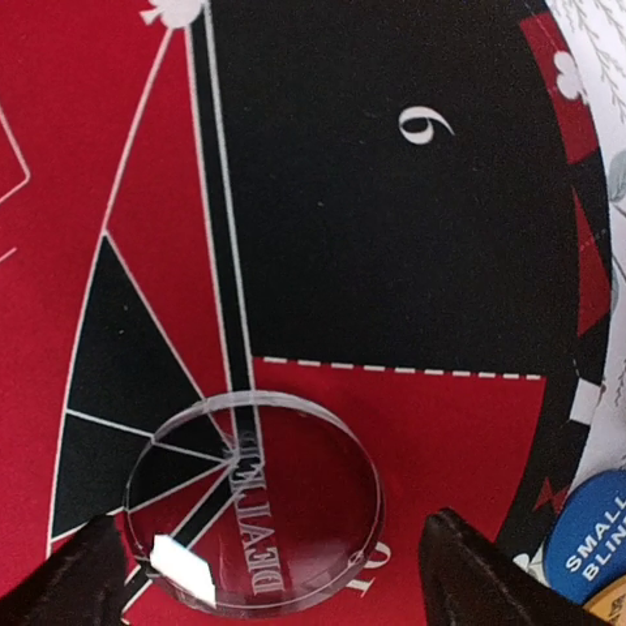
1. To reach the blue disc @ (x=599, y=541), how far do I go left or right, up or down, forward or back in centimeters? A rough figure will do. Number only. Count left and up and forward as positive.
(-11, -2, +0)
